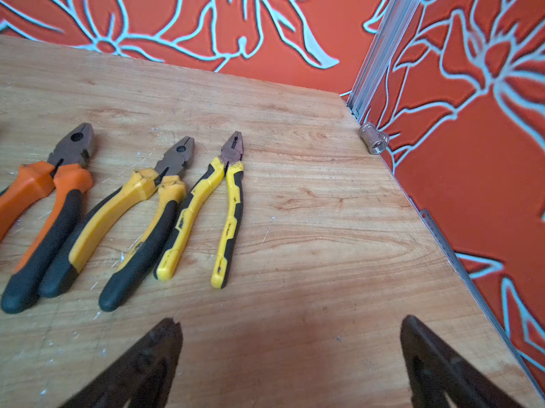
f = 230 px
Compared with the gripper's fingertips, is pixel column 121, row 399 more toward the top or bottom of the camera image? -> Bottom.
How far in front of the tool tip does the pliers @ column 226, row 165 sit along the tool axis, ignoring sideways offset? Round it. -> 7 inches.
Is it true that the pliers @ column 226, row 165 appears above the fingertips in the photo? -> Yep.
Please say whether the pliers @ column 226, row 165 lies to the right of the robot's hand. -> Nope.
